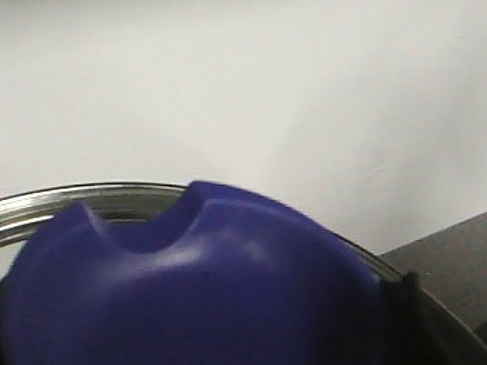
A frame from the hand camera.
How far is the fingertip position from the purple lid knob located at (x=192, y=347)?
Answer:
About 14 mm.
